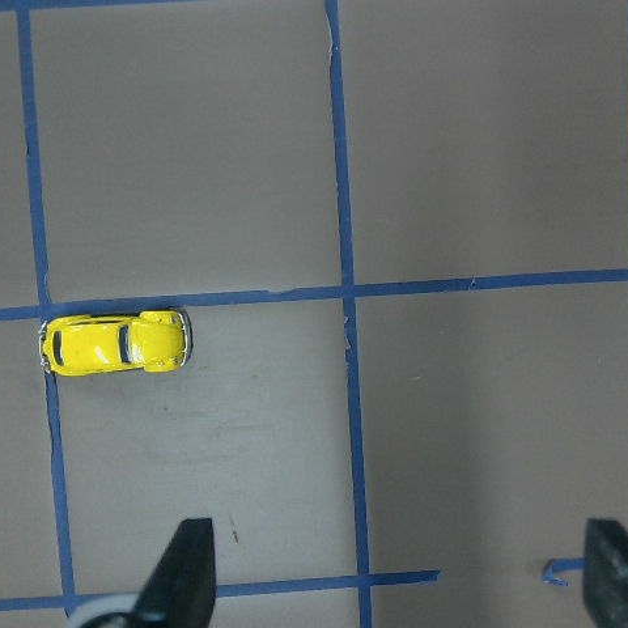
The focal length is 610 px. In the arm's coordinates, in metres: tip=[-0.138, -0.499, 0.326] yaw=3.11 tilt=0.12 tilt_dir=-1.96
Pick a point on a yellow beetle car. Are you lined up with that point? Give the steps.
Yellow beetle car: pixel (151, 340)
Where the gripper would land: (350, 386)
Error right in the picture ≈ -0.151 m
Error up in the picture ≈ 0.042 m
Picture right, in the arm's axes = (cos(yaw), sin(yaw)) = (cos(3.11), sin(3.11)) = (-1.000, 0.032)
Picture up, in the arm's axes = (-sin(yaw), cos(yaw)) = (-0.032, -1.000)
Move = error right * picture right + error up * picture up = -0.151 * (-1.000, 0.032) + 0.042 * (-0.032, -1.000) = (0.150, -0.047) m
New position = tip + move = (-0.138, -0.499) + (0.150, -0.047) = (0.012, -0.546) m
Length of the move = sqrt(0.150^2 + (-0.047)^2) = 0.157 m
Lined up (within 0.02 m)? 0.157 >= 0.02, so no
